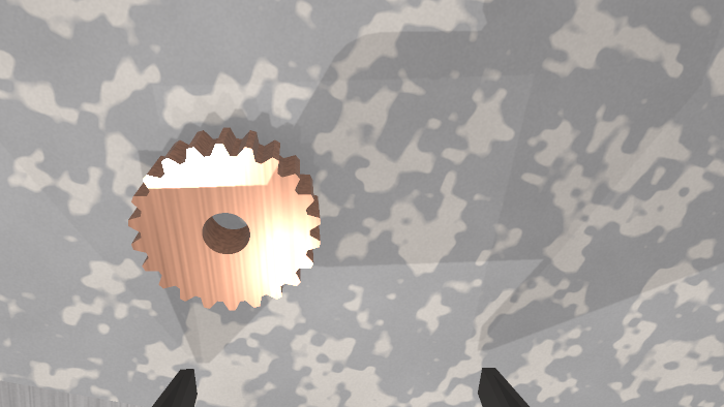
(1) The spot at pixel [113, 90] — how far ahead of the fingertips along the approach axis?
Solution: 0.7 cm or so.
(2) Along the approach axis only, how far from the fingertips to the spot at pixel [616, 197]?
Solution: That'd be 1.3 cm.
(3) State the gripper-frame displacement from the fingertips to the gear at [215, 247].
Solution: That's 2.9 cm to the left, 4.3 cm up and 0.2 cm back.
(4) which direction should the robot hand go, and how much, to face the spot at pixel [616, 197] straight on
Solution: Just 7.2 cm to the right and 4.9 cm up.
